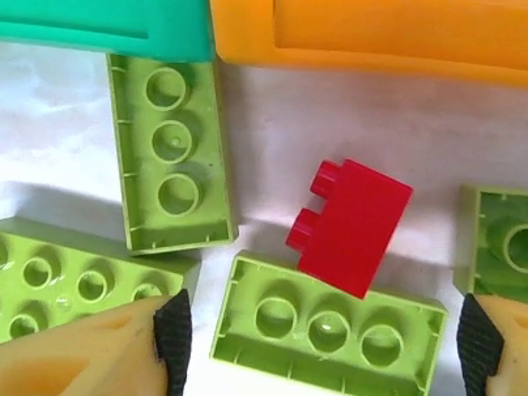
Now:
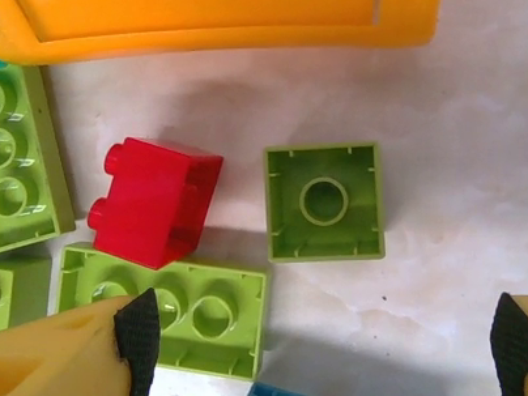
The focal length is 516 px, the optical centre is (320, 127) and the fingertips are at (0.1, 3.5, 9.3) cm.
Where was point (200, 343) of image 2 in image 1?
[362, 369]
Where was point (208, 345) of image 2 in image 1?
[369, 373]
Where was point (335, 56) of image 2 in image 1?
out of view
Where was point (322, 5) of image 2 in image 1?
out of view
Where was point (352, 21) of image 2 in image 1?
out of view
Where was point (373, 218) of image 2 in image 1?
out of view
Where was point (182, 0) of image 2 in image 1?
[435, 30]
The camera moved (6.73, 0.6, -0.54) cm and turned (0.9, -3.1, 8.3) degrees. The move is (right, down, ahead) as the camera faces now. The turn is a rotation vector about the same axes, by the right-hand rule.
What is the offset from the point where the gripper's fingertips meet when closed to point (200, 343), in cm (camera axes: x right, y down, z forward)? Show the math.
Match in image 1: (362, 369)
Lens distortion: small
Corrected for the turn = (362, 369) rotated by (-0.9, 3.1, -8.3) degrees = (426, 370)
Parallax in x = 426 - 200 = 226 px
Pixels from centre = 426 - 320 = 106 px
Depth = (focal length · move right - pixels from centre · move ahead) / parallax = (516 · 6.73 - 106 · (-0.54)) / 226 = (3472.68 - (-57.24)) / 226 = 3529.92 / 226 = 15.6 cm
Right of the camera = (x - centre x) · depth / focal length = (200 - 320) · 15.6 / 516 = -3.6 cm
Down from the camera = (y - centre y) · depth / focal length = (343 - 127) · 15.6 / 516 = 6.5 cm
From the fingertips = (right, down, depth) - fingertips = (-3.6, 6.5, 15.6) - (0.1, 3.5, 9.3) = (-3.7, 3.0, 6.3) cm
Would closing now pinch that exact spot? no
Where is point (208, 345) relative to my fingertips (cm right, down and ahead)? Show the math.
Match in image 1: (369, 373)
Lens distortion: small
Corrected for the turn = (369, 373) rotated by (-0.9, 3.1, -8.3) degrees = (434, 373)
Parallax in x = 434 - 208 = 226 px
Pixels from centre = 434 - 320 = 114 px
Depth = (focal length · move right - pixels from centre · move ahead) / parallax = (516 · 6.73 - 114 · (-0.54)) / 226 = (3472.68 - (-61.56)) / 226 = 3534.24 / 226 = 15.6 cm
Right of the camera = (x - centre x) · depth / focal length = (208 - 320) · 15.6 / 516 = -3.4 cm
Down from the camera = (y - centre y) · depth / focal length = (345 - 127) · 15.6 / 516 = 6.6 cm
From the fingertips = (right, down, depth) - fingertips = (-3.4, 6.6, 15.6) - (0.1, 3.5, 9.3) = (-3.5, 3.1, 6.3) cm
Would closing now pinch that exact spot? no
